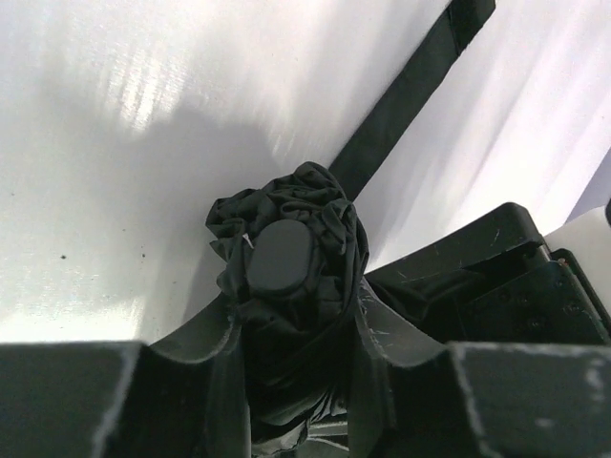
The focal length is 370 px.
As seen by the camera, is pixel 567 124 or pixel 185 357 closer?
pixel 185 357

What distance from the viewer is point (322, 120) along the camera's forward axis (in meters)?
0.148

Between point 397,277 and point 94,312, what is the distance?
124mm

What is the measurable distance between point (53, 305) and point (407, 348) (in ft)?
0.335

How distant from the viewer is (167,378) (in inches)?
1.88

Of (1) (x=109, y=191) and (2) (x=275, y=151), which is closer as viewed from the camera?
(1) (x=109, y=191)

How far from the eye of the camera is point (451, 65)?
7.47 inches

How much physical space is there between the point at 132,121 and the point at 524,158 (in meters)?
0.338

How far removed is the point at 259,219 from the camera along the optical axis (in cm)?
10.8

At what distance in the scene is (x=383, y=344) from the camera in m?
0.076

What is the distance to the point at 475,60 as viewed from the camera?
0.204 m

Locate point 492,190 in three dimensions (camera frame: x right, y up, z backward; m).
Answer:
(0.155, 0.035, -0.314)

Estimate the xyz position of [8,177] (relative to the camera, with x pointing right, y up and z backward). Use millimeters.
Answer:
(-72, 13, -88)

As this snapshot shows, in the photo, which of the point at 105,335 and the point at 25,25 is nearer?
the point at 25,25

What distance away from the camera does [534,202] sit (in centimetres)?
42.8

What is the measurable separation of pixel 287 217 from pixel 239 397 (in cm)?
4.9

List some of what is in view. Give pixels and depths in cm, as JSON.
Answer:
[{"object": "flat black closure strap", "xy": [410, 95], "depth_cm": 18.0}]

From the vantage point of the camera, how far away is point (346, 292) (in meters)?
0.099
